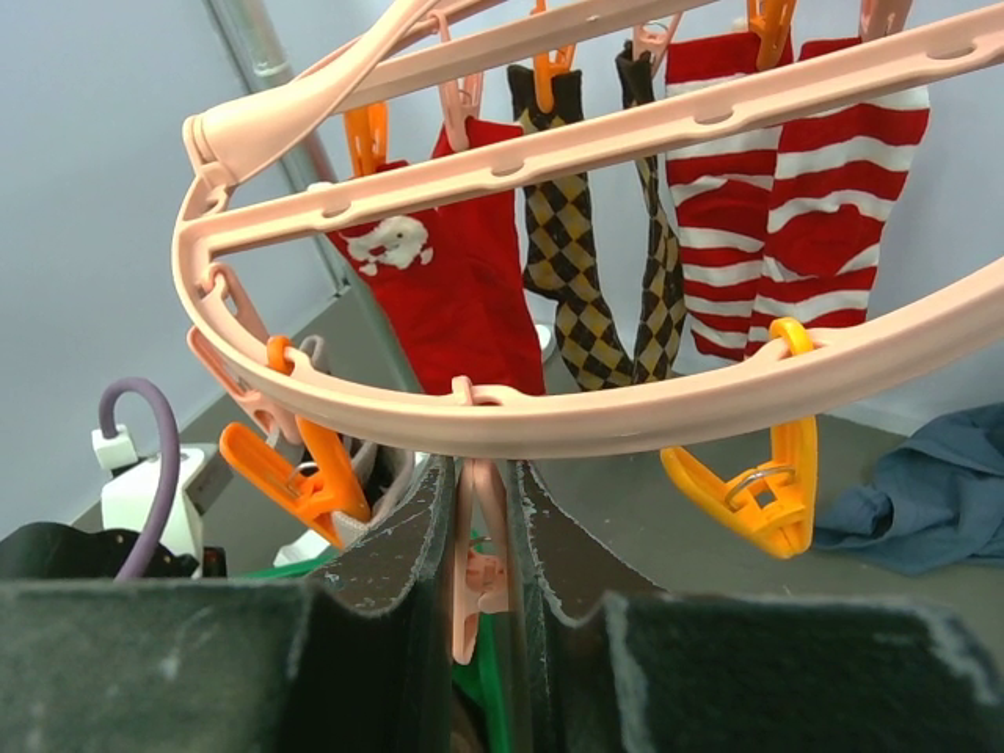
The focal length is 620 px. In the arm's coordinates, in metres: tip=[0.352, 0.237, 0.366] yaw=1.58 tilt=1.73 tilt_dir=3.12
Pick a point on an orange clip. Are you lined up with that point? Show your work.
Orange clip: at (793, 487)
Going straight down, the gripper lands at: (486, 465)
Gap right in the image ≈ 0.074 m
Gap up in the image ≈ -0.002 m
Image right, in the arm's axes = (cos(yaw), sin(yaw)) = (cos(1.58), sin(1.58)) = (-0.009, 1.000)
Image up, in the arm's axes = (-sin(yaw), cos(yaw)) = (-1.000, -0.009)
Move = gap right × image right + gap up × image up = 0.074 × (-0.009, 1.000) + (-0.002) × (-1.000, -0.009) = (0.001, 0.074) m
Goal = tip + move = (0.352, 0.237) + (0.001, 0.074) = (0.353, 0.311) m
Length of the move = √(0.001² + 0.074²) = 0.074 m
Lined up (within 0.02 m)? 0.074 ≥ 0.02, so no
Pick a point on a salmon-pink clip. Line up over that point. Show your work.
Salmon-pink clip: at (221, 283)
Going straight down, the gripper lands at: (486, 465)
Gap right in the image ≈ -0.085 m
Gap up in the image ≈ 0.073 m
Image right, in the arm's axes = (cos(yaw), sin(yaw)) = (cos(1.58), sin(1.58)) = (-0.009, 1.000)
Image up, in the arm's axes = (-sin(yaw), cos(yaw)) = (-1.000, -0.009)
Move = gap right × image right + gap up × image up = -0.085 × (-0.009, 1.000) + 0.073 × (-1.000, -0.009) = (-0.072, -0.086) m
Goal = tip + move = (0.352, 0.237) + (-0.072, -0.086) = (0.280, 0.151) m
Length of the move = √((-0.072)² + (-0.086)²) = 0.112 m
Lined up before moving (within 0.02 m)? 0.112 ≥ 0.02, so no
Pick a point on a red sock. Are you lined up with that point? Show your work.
Red sock: at (844, 157)
Going straight down, the gripper lands at: (486, 465)
Gap right in the image ≈ 0.178 m
Gap up in the image ≈ 0.211 m
Image right, in the arm's axes = (cos(yaw), sin(yaw)) = (cos(1.58), sin(1.58)) = (-0.009, 1.000)
Image up, in the arm's axes = (-sin(yaw), cos(yaw)) = (-1.000, -0.009)
Move = gap right × image right + gap up × image up = 0.178 × (-0.009, 1.000) + 0.211 × (-1.000, -0.009) = (-0.213, 0.176) m
Goal = tip + move = (0.352, 0.237) + (-0.213, 0.176) = (0.139, 0.413) m
Length of the move = √((-0.213)² + 0.176²) = 0.276 m
Lined up (within 0.02 m)? 0.276 ≥ 0.02, so no
